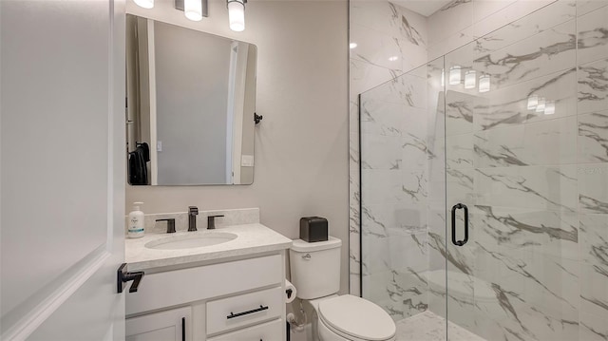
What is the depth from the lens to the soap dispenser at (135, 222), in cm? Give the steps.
Edge pixels: (136, 202), (135, 238)
Actual size parallel to the image plane: about 17.2 cm
Size in pixels = sqrt((136 - 135)^2 + (238 - 202)^2) = 36 px
Focal length: about 280 px
Depth = focal length * actual size / size in pixels = 280 * 17.2 / 36 = 133.8 cm
